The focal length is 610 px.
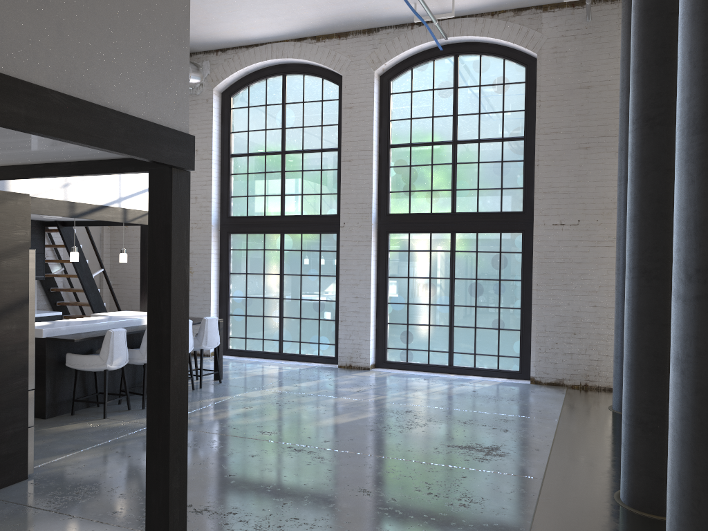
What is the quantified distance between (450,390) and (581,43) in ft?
16.9

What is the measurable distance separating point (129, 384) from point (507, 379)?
211 inches

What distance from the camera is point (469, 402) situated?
7.57 m

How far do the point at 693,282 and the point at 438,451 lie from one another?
14.4 feet

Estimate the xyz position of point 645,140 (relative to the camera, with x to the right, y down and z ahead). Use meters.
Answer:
(2.01, -0.93, 4.24)

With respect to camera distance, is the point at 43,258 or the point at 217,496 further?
the point at 43,258

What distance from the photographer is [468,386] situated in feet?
28.2

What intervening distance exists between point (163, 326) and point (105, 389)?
378cm

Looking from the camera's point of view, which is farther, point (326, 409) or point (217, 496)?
point (326, 409)

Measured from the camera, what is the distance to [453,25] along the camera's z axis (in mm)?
9213

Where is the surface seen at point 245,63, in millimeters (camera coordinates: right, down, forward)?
(-1876, -3647, 10560)

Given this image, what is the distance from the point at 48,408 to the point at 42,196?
7.89 ft

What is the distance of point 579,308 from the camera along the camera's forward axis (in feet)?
28.2

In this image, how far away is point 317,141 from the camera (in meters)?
10.4

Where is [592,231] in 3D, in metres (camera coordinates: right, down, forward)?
(3.32, -0.61, 8.52)

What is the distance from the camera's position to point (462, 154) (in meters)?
9.51

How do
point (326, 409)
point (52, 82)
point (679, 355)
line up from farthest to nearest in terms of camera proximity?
point (326, 409), point (52, 82), point (679, 355)

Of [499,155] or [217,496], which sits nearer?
[217,496]

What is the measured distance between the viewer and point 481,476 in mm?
4921

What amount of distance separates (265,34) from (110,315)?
17.0 ft

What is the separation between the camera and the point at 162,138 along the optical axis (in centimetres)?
317

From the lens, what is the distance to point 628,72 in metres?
7.09

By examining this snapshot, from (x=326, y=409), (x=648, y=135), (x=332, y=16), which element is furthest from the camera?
(x=332, y=16)
